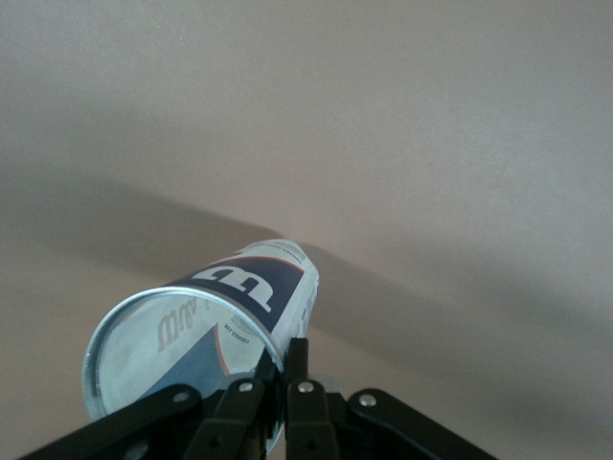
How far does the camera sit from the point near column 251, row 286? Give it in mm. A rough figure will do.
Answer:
159 mm
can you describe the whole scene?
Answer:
a cylindrical container with a white and dark blue label is tilted near the tips of a black gripper at the bottom of the view. the background is a plain, beige-grey surface with soft shadows across it. nothing else is around.
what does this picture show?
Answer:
a black gripper is at a white and dark blue cylindrical container with a shiny rim, against a plain beige surface.
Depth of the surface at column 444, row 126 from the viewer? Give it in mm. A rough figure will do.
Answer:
327 mm
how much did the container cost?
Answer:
can't tell from the photo
